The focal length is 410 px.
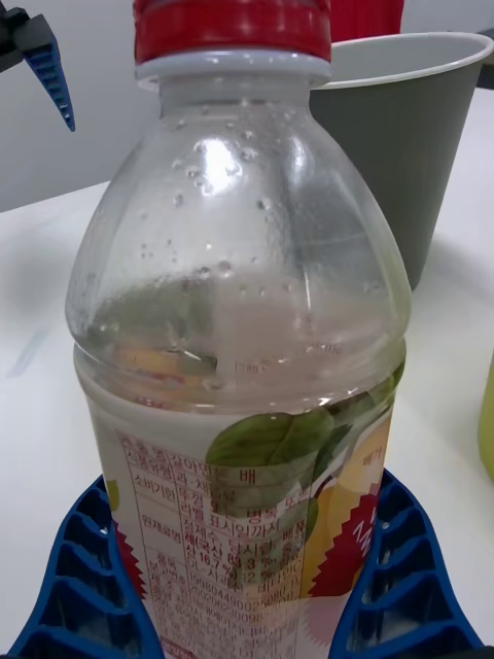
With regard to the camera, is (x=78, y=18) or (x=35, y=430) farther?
(x=78, y=18)

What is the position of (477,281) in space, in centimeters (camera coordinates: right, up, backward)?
(26.8, 5.8, -45.8)

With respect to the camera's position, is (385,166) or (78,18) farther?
(78,18)

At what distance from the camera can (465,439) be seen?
316mm

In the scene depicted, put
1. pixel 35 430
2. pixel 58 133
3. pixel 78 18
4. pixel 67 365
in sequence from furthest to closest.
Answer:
pixel 58 133 → pixel 78 18 → pixel 67 365 → pixel 35 430

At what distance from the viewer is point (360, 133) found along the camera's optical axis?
0.306 metres

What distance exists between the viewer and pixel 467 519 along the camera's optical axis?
0.887ft

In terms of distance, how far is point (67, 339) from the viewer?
1.565 feet

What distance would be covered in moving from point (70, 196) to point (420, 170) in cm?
73.5

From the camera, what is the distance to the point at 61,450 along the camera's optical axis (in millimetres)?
353

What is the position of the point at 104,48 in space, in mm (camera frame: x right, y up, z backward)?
(-287, 590, -830)

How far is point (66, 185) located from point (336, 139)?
0.868 metres

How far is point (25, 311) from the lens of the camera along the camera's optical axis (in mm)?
532

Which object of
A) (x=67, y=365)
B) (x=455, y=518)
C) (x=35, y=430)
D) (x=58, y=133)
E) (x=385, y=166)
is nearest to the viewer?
(x=455, y=518)

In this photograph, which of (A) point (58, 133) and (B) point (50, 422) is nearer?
(B) point (50, 422)

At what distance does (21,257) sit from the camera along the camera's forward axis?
65.4 centimetres

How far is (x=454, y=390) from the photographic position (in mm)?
353

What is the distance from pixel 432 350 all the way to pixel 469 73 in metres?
0.231

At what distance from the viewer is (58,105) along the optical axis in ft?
1.272

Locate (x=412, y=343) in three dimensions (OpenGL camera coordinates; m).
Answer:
(0.169, -0.011, -0.402)

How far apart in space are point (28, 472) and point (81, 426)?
2.20 inches

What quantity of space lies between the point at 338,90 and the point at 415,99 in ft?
0.187

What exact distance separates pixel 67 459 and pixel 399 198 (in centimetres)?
36.6
